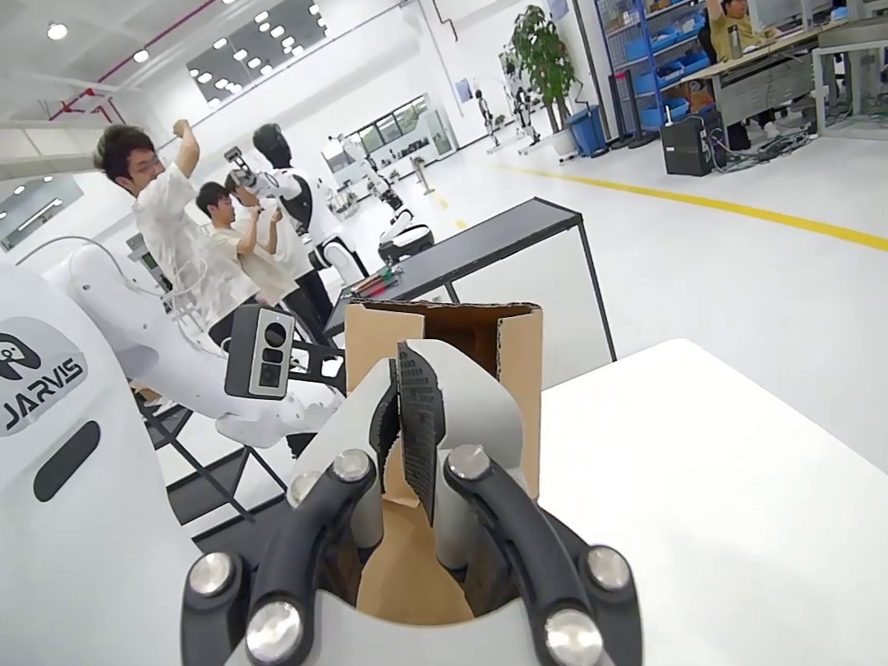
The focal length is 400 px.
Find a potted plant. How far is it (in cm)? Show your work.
Position in the image: (541, 52)
Endpoints: (522, 13), (568, 107)
Size in pixels = sqrt((568 - 522)**2 + (107 - 13)**2) = 105 px
True size ~ 114.3 cm
Depth = focal length * true size / size in pixels = 400 * 114.3 / 105 = 435.4 cm
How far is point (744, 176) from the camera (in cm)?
282.4
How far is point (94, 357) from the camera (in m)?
0.297
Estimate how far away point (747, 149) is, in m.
3.093
